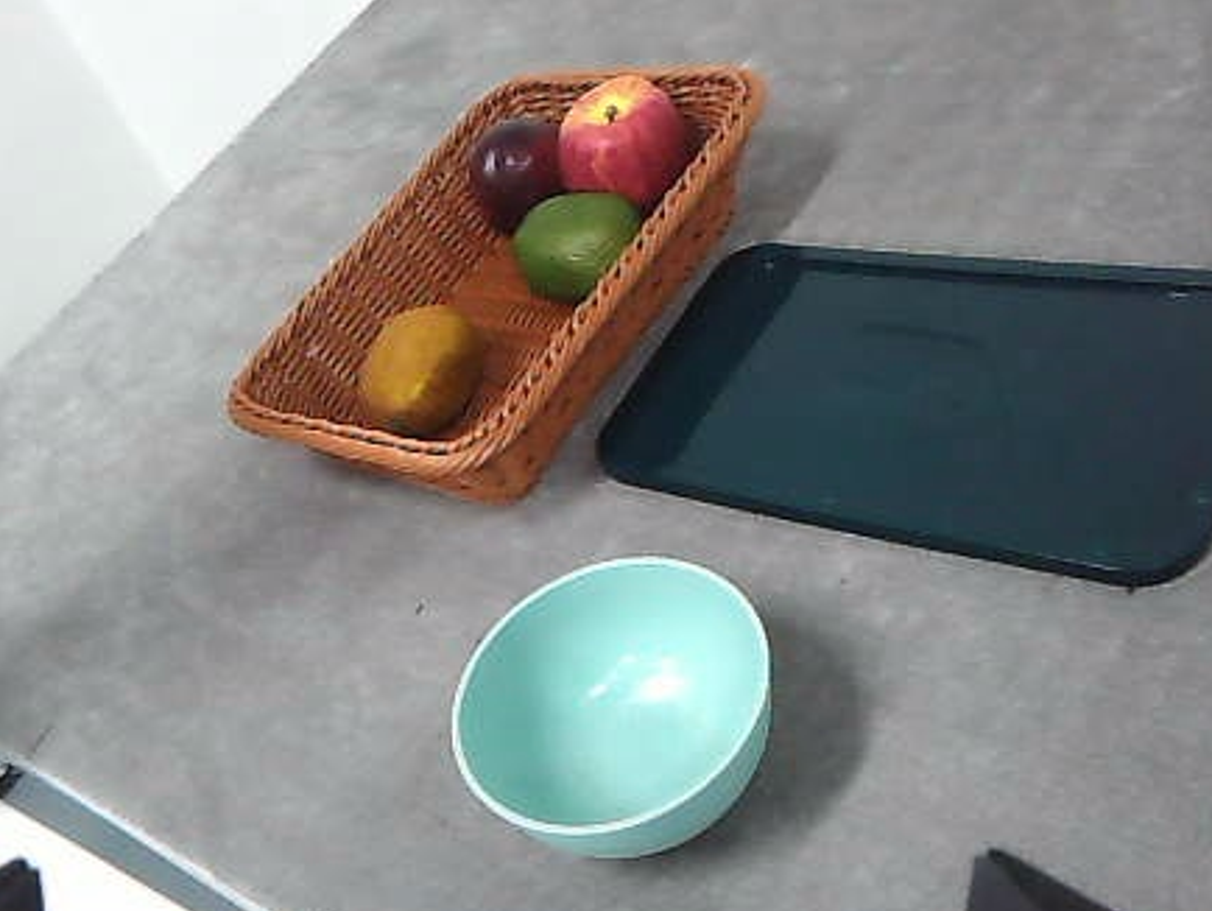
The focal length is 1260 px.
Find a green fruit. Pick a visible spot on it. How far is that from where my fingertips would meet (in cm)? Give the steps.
Where the fingertips would meet: pixel (515, 894), depth: about 12.3 cm
Green fruit: pixel (573, 238), depth: about 63.9 cm
Ahead = object depth - fingertip depth = 63.9 - 12.3 = 51.6 cm
Right of the fingertips: about 3.4 cm
Down from the fingertips: about -20.9 cm
Straight-line distance = sqrt(ahead^2 + right^2 + down^2) = sqrt(51.6^2 + 3.4^2 + (-20.9)^2) = 55.8 cm
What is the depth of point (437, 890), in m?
0.49
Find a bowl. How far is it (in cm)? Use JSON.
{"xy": [615, 705], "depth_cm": 50.6}
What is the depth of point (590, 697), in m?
0.51
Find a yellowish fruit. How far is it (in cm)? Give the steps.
Position in the image: (423, 370)
Opposite edges: (368, 348), (474, 393)
Size in the image = sqrt((474 - 368)^2 + (393 - 348)^2) = 115 px
Actual size: about 5.9 cm
Distance from the camera = focal length * actual size / size in the image = 1260 * 5.9 / 115 = 64.6 cm
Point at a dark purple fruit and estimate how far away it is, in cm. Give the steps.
Position in the image: (518, 169)
Opposite edges: (477, 195), (557, 133)
Size in the image = sqrt((557 - 477)^2 + (195 - 133)^2) = 101 px
Actual size: about 5.5 cm
Distance from the camera = focal length * actual size / size in the image = 1260 * 5.5 / 101 = 68.6 cm
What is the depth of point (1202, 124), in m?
0.59
